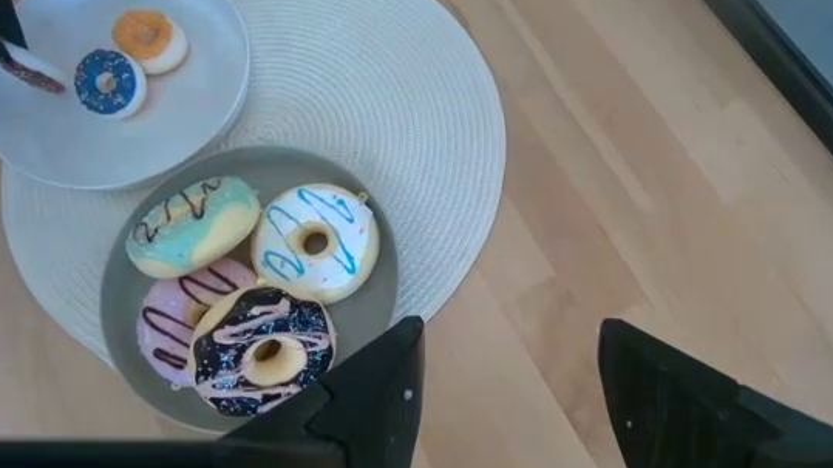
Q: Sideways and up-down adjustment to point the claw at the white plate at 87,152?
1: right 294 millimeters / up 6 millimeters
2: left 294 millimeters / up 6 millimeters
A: 2
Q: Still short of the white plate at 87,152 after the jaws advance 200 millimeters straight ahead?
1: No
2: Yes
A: 2
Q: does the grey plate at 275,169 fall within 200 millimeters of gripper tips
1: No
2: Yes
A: 1
